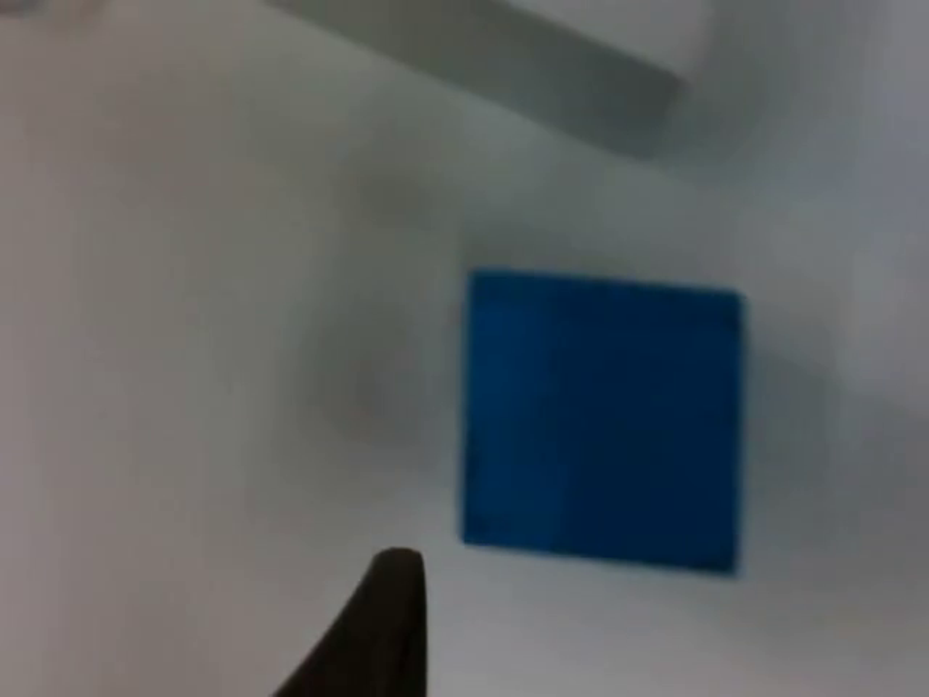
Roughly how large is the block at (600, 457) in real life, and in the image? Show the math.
True size ~ 5.1 cm
Endpoints: (597, 558), (608, 280)
Size in the image = sqrt((608 - 597)**2 + (558 - 280)**2) = 278 px
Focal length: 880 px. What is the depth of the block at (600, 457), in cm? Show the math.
Depth = focal length * true size / size in the image = 880 * 5.1 / 278 = 16.1 cm
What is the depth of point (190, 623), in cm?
21.4
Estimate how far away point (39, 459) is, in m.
0.22
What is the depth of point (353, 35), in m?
0.22
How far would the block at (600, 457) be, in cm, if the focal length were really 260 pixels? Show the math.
Depth = focal length * true size / size in the image = 260 * 5.1 / 278 = 4.8 cm
